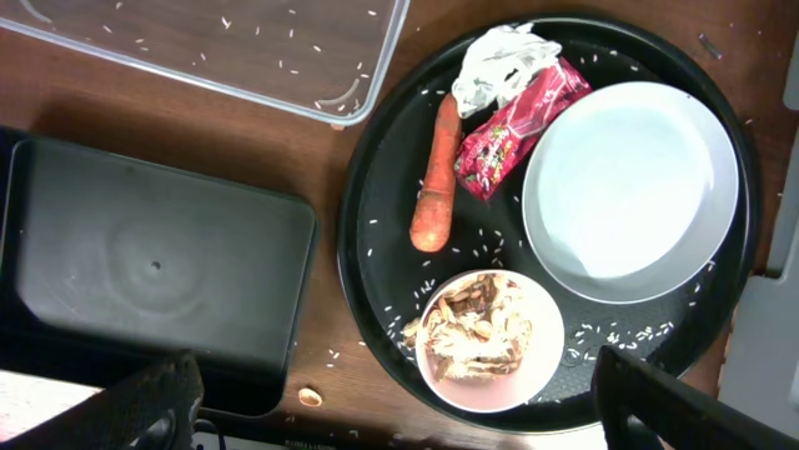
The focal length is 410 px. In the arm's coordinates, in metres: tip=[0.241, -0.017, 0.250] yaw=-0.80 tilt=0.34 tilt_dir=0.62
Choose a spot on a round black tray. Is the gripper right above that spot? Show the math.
Round black tray: at (614, 51)
Where the gripper would land: (383, 228)
Gap right in the image ≈ 0.194 m
Gap up in the image ≈ 0.150 m
Image right, in the arm's axes = (cos(yaw), sin(yaw)) = (cos(-0.80), sin(-0.80)) = (0.697, -0.717)
Image up, in the arm's axes = (-sin(yaw), cos(yaw)) = (0.717, 0.697)
Move = gap right × image right + gap up × image up = 0.194 × (0.697, -0.717) + 0.150 × (0.717, 0.697) = (0.243, -0.035) m
Goal = tip + move = (0.241, -0.017) + (0.243, -0.035) = (0.484, -0.052) m
Distance to move = √(0.243² + (-0.035)²) = 0.246 m
Lined up (within 0.02 m)? 0.246 ≥ 0.02, so no
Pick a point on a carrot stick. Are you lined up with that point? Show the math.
Carrot stick: at (431, 223)
Where the gripper would land: (383, 228)
Gap right in the image ≈ 0.038 m
Gap up in the image ≈ 0.008 m
Image right, in the arm's axes = (cos(yaw), sin(yaw)) = (cos(-0.80), sin(-0.80)) = (0.697, -0.717)
Image up, in the arm's axes = (-sin(yaw), cos(yaw)) = (0.717, 0.697)
Move = gap right × image right + gap up × image up = 0.038 × (0.697, -0.717) + 0.008 × (0.717, 0.697) = (0.032, -0.022) m
Goal = tip + move = (0.241, -0.017) + (0.032, -0.022) = (0.273, -0.039) m
Distance to move = √(0.032² + (-0.022)²) = 0.039 m
Lined up (within 0.02 m)? 0.039 ≥ 0.02, so no
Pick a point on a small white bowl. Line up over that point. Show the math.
Small white bowl: at (495, 395)
Where the gripper would land: (383, 228)
Gap right in the image ≈ 0.095 m
Gap up in the image ≈ -0.138 m
Image right, in the arm's axes = (cos(yaw), sin(yaw)) = (cos(-0.80), sin(-0.80)) = (0.697, -0.717)
Image up, in the arm's axes = (-sin(yaw), cos(yaw)) = (0.717, 0.697)
Move = gap right × image right + gap up × image up = 0.095 × (0.697, -0.717) + (-0.138) × (0.717, 0.697) = (-0.033, -0.164) m
Goal = tip + move = (0.241, -0.017) + (-0.033, -0.164) = (0.208, -0.181) m
Distance to move = √((-0.033)² + (-0.164)²) = 0.167 m
Lined up already (within 0.02 m)? 0.167 ≥ 0.02, so no
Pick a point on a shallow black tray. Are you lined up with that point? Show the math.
Shallow black tray: at (159, 254)
Where the gripper would land: (383, 228)
Gap right in the image ≈ -0.193 m
Gap up in the image ≈ -0.023 m
Image right, in the arm's axes = (cos(yaw), sin(yaw)) = (cos(-0.80), sin(-0.80)) = (0.697, -0.717)
Image up, in the arm's axes = (-sin(yaw), cos(yaw)) = (0.717, 0.697)
Move = gap right × image right + gap up × image up = -0.193 × (0.697, -0.717) + (-0.023) × (0.717, 0.697) = (-0.151, 0.122) m
Goal = tip + move = (0.241, -0.017) + (-0.151, 0.122) = (0.090, 0.105) m
Distance to move = √((-0.151)² + 0.122²) = 0.194 m
Lined up (within 0.02 m)? 0.194 ≥ 0.02, so no
